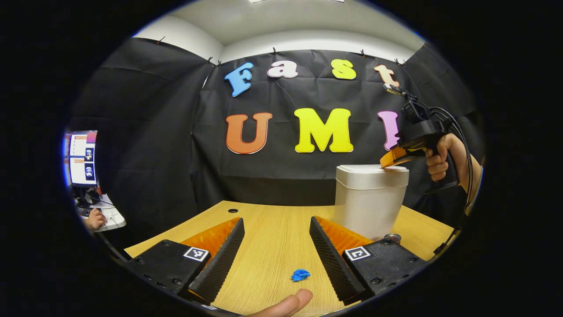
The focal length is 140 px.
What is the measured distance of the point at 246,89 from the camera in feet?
2.55

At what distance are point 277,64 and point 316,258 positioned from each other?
1175mm

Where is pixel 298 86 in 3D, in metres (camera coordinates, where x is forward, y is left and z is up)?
(0.752, -0.113, 0.528)

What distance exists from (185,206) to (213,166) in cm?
35.0

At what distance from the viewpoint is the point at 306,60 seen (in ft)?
2.51

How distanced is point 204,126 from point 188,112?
0.546 feet

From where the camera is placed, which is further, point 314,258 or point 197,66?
point 197,66

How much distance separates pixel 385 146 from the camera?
0.64 meters

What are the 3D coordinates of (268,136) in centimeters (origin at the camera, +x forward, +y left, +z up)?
(75.5, 6.1, 15.5)

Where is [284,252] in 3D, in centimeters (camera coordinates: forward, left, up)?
(30.1, -1.2, -27.4)

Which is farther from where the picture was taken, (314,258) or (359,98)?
(359,98)

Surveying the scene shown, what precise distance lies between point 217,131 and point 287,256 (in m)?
0.79

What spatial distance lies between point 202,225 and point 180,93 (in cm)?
84.9

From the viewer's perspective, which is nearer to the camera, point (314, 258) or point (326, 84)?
point (314, 258)

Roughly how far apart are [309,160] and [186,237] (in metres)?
0.66

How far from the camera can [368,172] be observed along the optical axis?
247 mm

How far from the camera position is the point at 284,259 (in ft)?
0.89

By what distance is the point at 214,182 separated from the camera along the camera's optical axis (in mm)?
764

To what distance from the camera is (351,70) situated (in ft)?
2.31

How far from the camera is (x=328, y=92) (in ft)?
2.42

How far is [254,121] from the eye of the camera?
768 mm
